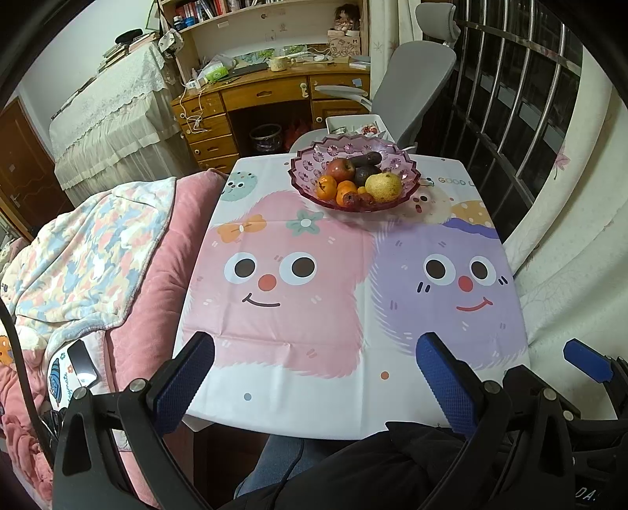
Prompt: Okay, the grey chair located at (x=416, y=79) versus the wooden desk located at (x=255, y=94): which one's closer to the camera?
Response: the grey chair

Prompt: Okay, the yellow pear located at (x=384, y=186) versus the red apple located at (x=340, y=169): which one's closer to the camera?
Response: the yellow pear

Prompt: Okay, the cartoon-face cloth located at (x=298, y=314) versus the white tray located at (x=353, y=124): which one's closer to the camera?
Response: the cartoon-face cloth

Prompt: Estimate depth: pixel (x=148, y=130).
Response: approximately 105.0cm

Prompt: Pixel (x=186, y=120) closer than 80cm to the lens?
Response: no

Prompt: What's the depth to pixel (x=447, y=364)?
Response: approximately 8.2cm

